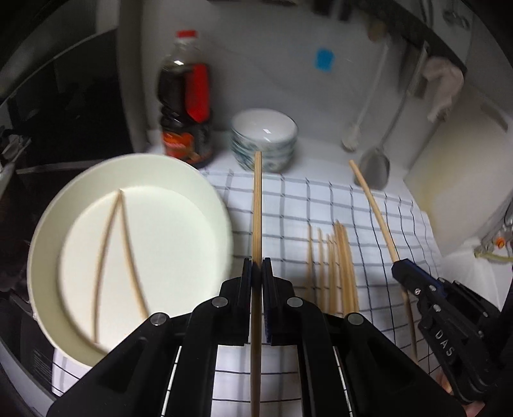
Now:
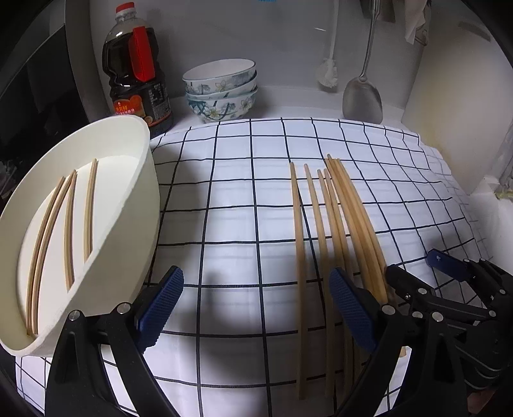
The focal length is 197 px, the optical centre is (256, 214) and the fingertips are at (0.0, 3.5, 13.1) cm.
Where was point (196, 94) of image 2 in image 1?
[243, 148]
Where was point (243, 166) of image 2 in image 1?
[274, 223]
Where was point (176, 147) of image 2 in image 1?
[220, 192]
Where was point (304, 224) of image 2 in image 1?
[312, 277]
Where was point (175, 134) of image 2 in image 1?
[218, 175]
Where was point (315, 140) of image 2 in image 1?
[329, 205]
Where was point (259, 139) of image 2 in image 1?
[288, 200]
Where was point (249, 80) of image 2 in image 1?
[288, 144]
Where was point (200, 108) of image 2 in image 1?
[244, 159]
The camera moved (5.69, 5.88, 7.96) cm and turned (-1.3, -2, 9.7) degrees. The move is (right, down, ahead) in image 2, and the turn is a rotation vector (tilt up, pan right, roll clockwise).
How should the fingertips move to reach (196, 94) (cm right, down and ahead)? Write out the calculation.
Match in image 1: (243, 148)
Lens distortion: too large to triangulate
Depth ≈ 23.9 cm
Right of the camera ≈ -8.7 cm
Down from the camera ≈ -17.5 cm
From the fingertips = (right, down, depth) − fingertips = (-8.7, -17.5, 23.9) − (0.0, 3.5, 13.1) = (-8.7, -21.0, 10.8) cm
Between the fingers? no
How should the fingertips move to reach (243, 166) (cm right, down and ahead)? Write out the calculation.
Match in image 1: (274, 223)
Lens distortion: small
Without the rotation = (274, 223) rotated by (1.3, 2, -9.7) degrees = (282, 215)
Shift in y = 215 − 166 = 49 px
Pixels from centre = 215 − 214 = 1 px
Depth = (focal length × move down − pixels from centre × move ahead) / shift = (197 × 5.88 − 1 × 7.96) / 49 = (1158.36 − 7.96) / 49 = 1150.4 / 49 = 23.5 cm
Right of the camera ≈ -1.6 cm
Down from the camera ≈ -5.9 cm
From the fingertips = (right, down, depth) − fingertips = (-1.6, -5.9, 23.5) − (0.0, 3.5, 13.1) = (-1.6, -9.4, 10.4) cm
Between the fingers? no
